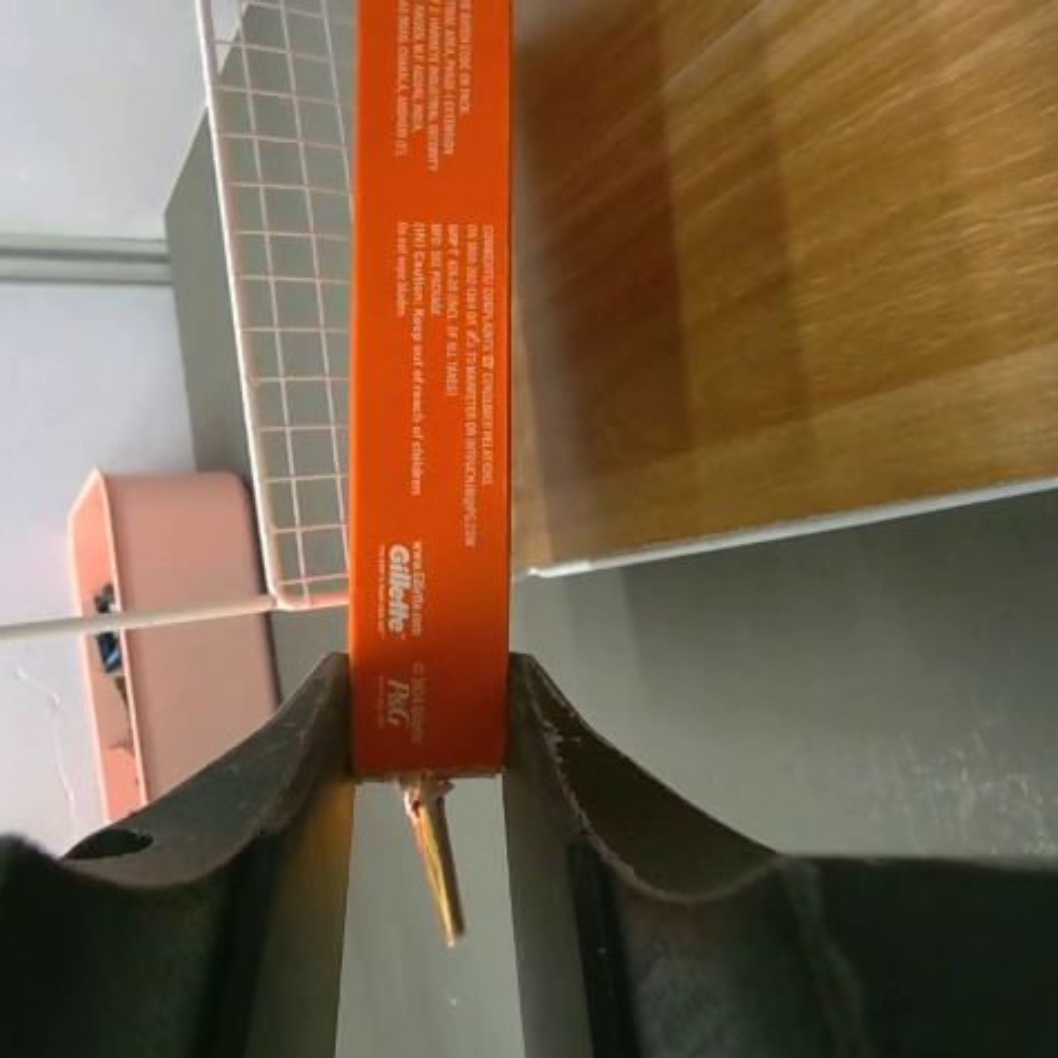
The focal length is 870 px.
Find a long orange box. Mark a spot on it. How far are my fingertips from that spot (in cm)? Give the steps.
Where the fingertips would meet: at (433, 659), depth ≈ 14.9 cm
Long orange box: at (427, 623), depth ≈ 12.8 cm
Forward = object depth - fingertip depth = 12.8 - 14.9 = -2.1 cm
Right of the fingertips ≈ 0.0 cm
Down from the fingertips ≈ -0.8 cm
Total distance = √(forward² + right² + down²) = √((-2.1)² + 0.0² + (-0.8)²) = 2.2 cm
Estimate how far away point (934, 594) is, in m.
0.153
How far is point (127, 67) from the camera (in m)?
0.487
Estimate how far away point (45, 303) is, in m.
0.677
